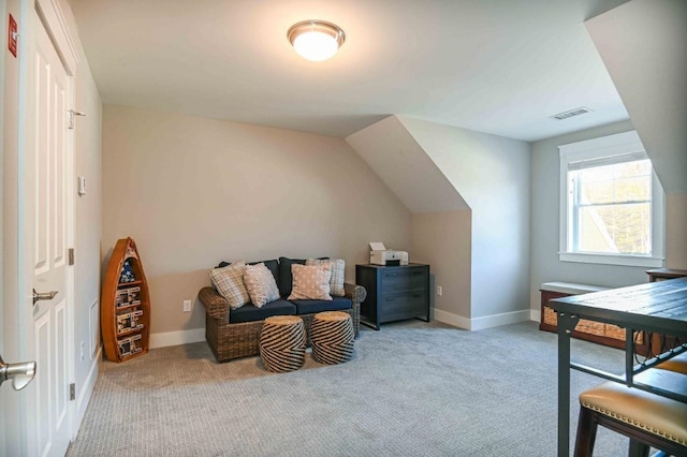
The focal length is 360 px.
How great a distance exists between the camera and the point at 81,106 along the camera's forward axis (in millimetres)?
2393

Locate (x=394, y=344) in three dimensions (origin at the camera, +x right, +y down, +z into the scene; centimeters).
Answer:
(53, 122, 380)

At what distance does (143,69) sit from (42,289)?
197cm

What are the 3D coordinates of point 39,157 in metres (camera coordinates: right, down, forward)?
(-1.23, -0.29, 1.46)

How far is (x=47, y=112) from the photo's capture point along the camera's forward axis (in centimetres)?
157

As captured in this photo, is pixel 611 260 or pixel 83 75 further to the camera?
pixel 611 260

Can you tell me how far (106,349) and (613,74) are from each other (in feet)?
14.6

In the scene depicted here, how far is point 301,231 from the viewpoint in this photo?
454 centimetres

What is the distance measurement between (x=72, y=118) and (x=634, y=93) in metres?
3.52

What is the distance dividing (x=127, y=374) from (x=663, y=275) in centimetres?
455

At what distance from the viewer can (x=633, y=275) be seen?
3.93 m

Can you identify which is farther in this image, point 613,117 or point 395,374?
point 613,117

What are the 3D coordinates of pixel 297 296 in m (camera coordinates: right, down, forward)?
(-0.49, 0.74, 3.93)

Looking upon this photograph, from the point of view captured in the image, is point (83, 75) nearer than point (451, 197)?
Yes

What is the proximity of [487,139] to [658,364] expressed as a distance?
346 cm

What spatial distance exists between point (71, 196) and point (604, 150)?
16.6 ft

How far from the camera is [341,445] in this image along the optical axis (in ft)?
6.61

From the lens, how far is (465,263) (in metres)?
4.49

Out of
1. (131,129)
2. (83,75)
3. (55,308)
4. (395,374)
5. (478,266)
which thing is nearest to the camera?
(55,308)

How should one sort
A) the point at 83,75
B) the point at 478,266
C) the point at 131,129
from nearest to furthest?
the point at 83,75, the point at 131,129, the point at 478,266

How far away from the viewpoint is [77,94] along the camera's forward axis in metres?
2.28

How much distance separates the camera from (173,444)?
6.61 feet

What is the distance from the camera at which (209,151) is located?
4016mm
